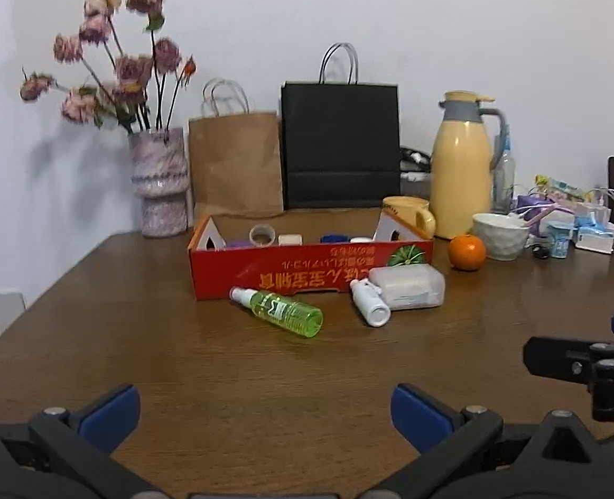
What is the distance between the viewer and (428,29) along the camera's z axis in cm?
88.8

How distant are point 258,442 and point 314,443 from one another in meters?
0.042

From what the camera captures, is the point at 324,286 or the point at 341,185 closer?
the point at 324,286

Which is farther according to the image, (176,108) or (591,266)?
(176,108)

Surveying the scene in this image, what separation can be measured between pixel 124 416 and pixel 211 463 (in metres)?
0.162

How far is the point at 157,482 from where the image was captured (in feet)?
0.728

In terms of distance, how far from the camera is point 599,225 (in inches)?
30.03

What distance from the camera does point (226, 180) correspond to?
87.2cm

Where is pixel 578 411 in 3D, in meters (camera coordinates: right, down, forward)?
(0.255, 0.138, 0.277)

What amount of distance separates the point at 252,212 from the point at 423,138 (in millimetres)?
483

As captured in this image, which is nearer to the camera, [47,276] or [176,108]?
[176,108]

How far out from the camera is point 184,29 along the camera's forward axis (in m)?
0.818

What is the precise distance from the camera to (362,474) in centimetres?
23.7

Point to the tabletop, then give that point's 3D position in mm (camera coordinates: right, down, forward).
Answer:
(216, 375), at (-84, 118, 351)

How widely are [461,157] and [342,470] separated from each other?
0.677m

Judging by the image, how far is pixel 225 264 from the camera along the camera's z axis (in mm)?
497

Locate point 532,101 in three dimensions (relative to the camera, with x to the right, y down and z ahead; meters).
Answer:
(0.671, -0.447, 0.970)

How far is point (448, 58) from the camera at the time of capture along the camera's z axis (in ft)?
3.005
